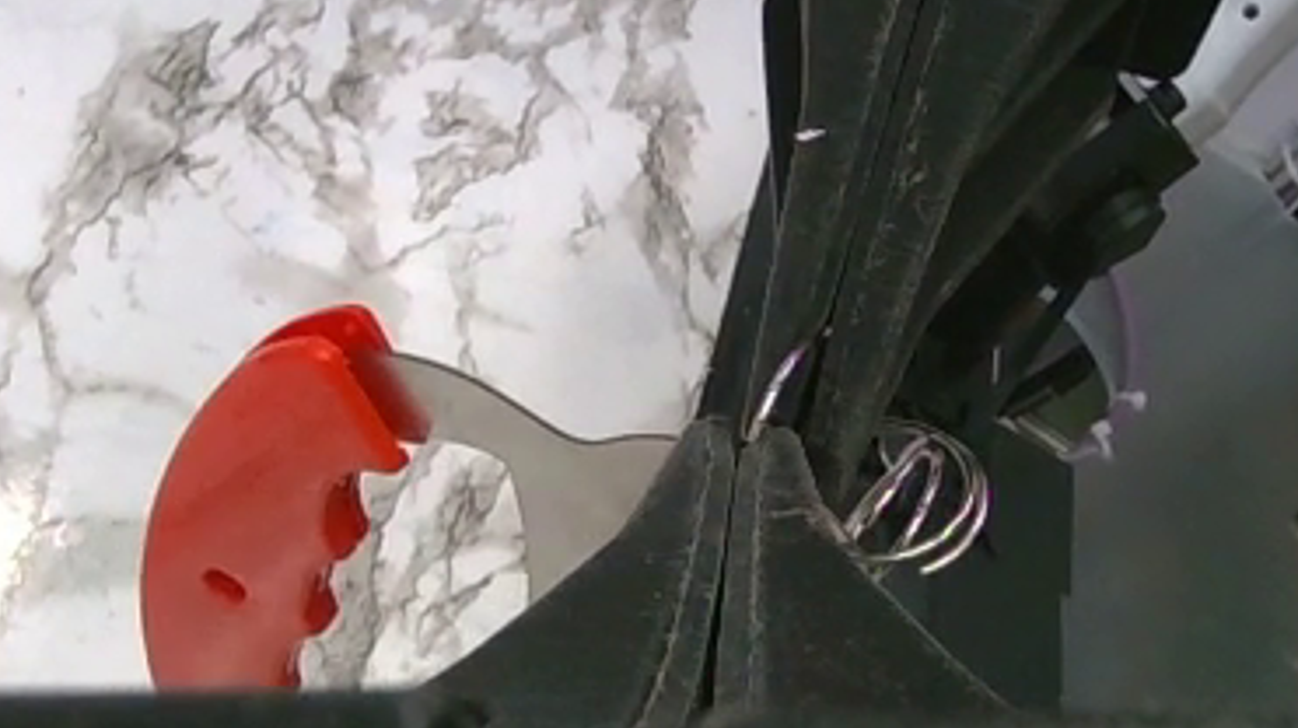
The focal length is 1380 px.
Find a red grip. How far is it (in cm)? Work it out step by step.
Pixel: (257, 509)
Opposite edges: (171, 455), (355, 541)
Size in the image = √((355 − 171)² + (541 − 455)²) = 203 px
Physical size ≈ 2.7 cm
Depth = focal length × physical size ÷ size in the image = 1380 × 2.7 ÷ 203 = 18.4 cm
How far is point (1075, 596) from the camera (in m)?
0.523
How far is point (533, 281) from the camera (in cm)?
47.8
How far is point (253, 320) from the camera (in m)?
0.409
